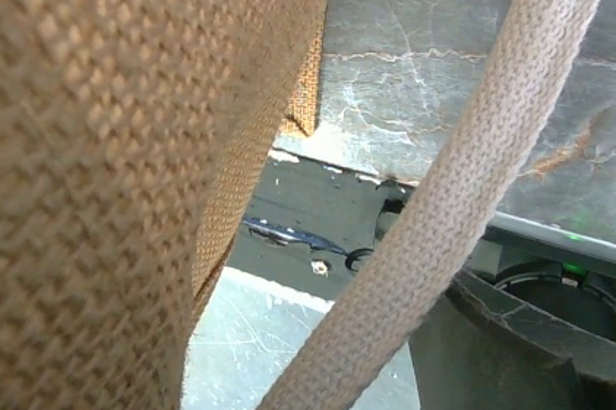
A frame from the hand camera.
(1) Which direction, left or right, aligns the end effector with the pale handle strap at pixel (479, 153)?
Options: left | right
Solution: right
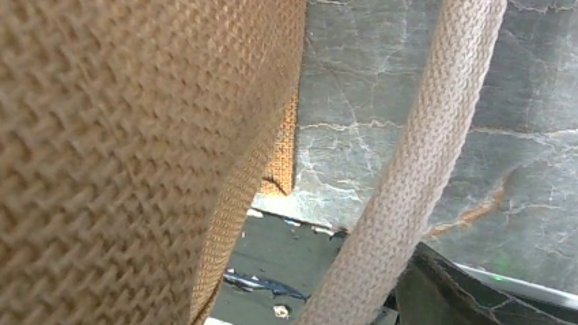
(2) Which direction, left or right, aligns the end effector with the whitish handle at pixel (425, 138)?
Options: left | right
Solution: right
